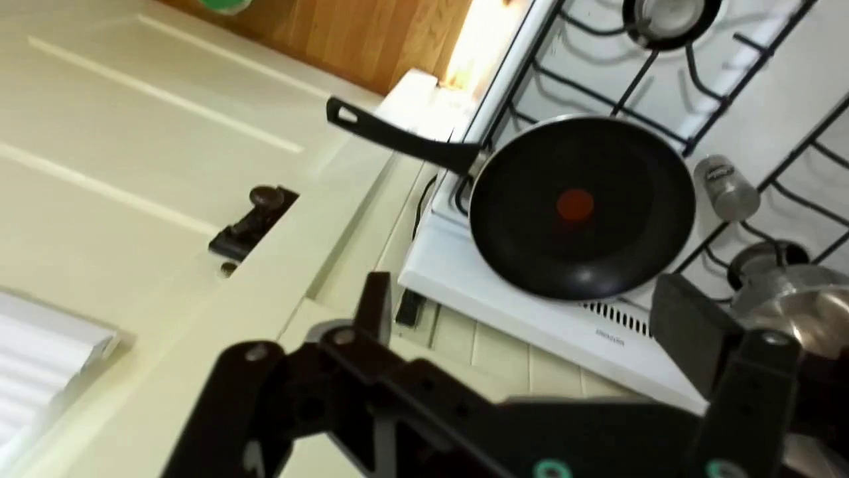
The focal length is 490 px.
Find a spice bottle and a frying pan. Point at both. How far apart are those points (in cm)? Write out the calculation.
Spice bottle: at (727, 189), depth ≈ 53.6 cm
Frying pan: at (596, 226), depth ≈ 62.5 cm
Gap across the image ≈ 11.9 cm
Depth gap = 62.5 − 53.6 = 8.9 cm
Distance = √(gap across the image² + depth gap²) = √(11.9² + 8.9²) = 14.9 cm
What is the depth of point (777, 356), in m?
0.109
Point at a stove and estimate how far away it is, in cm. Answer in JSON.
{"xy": [783, 112], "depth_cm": 57.1}
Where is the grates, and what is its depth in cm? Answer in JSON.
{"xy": [726, 100], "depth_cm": 57.5}
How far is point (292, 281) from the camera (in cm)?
64.1
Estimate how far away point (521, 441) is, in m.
0.075
